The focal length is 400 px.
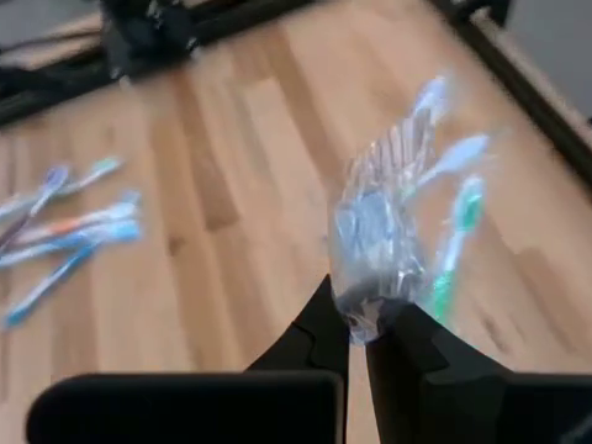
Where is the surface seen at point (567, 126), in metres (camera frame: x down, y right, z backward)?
(-0.094, 0.267, -0.376)

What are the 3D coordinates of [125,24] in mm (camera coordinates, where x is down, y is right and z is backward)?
(-253, -218, -521)

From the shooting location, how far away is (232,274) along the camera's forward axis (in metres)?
0.400

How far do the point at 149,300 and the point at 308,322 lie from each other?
0.365 meters

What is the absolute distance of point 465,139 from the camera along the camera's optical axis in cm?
41.3

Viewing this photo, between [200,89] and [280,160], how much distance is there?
17.0 cm

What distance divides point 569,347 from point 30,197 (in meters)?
0.591

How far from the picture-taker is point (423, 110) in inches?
17.34

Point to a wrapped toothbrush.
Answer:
(382, 241)

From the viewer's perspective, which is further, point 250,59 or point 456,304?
point 250,59

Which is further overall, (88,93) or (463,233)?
(88,93)

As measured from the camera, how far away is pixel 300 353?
0.209 ft

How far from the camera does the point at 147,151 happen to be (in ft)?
1.635

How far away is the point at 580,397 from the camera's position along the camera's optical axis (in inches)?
1.32

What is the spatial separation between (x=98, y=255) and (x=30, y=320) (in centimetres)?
9.0

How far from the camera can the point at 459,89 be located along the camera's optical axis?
1.458 ft

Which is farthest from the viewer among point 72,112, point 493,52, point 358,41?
point 72,112

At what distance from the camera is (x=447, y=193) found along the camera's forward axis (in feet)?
1.279
